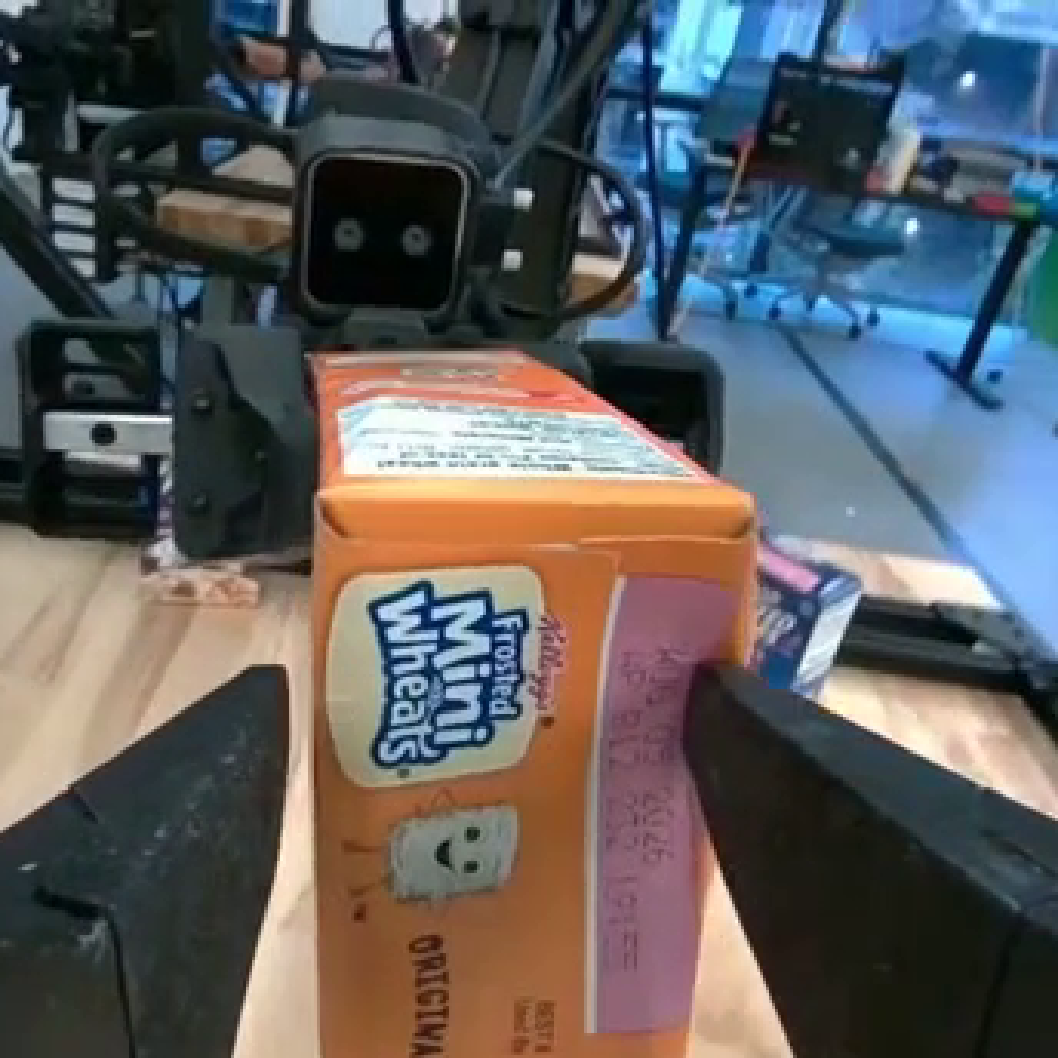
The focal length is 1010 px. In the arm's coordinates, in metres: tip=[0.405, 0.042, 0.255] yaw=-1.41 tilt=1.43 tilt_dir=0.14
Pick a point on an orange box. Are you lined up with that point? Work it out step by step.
Orange box: at (536, 579)
Where the gripper would land, going straight down: (510, 721)
Error right in the image ≈ -0.001 m
Error up in the image ≈ 0.003 m
Image right, in the arm's axes = (cos(yaw), sin(yaw)) = (cos(-1.41), sin(-1.41)) = (0.160, -0.987)
Image up, in the arm's axes = (-sin(yaw), cos(yaw)) = (0.987, 0.160)
Move = error right × image right + error up × image up = -0.001 × (0.160, -0.987) + 0.003 × (0.987, 0.160) = (0.003, 0.001) m
New position = tip + move = (0.405, 0.042) + (0.003, 0.001) = (0.408, 0.043) m
Distance to move = √(0.003² + 0.001²) = 0.003 m
Lined up (within 0.02 m)? 0.003 < 0.02, so yes
